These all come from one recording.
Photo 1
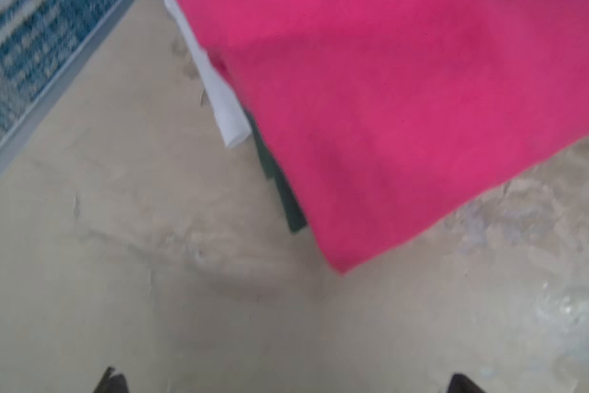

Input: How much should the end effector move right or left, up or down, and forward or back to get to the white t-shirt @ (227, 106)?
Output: Left 0.035 m, up 0.051 m, forward 0.139 m
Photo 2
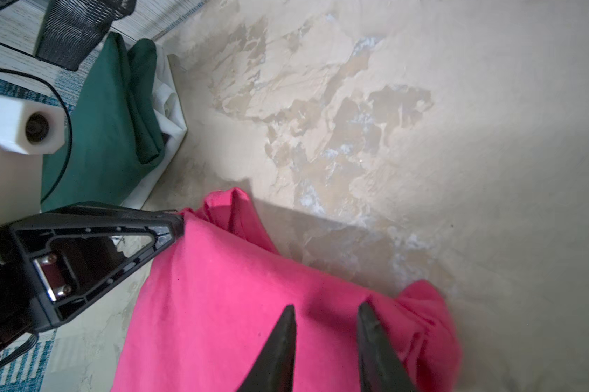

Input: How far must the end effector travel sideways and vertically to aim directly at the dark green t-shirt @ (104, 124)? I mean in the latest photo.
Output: Left 0.258 m, up 0.025 m
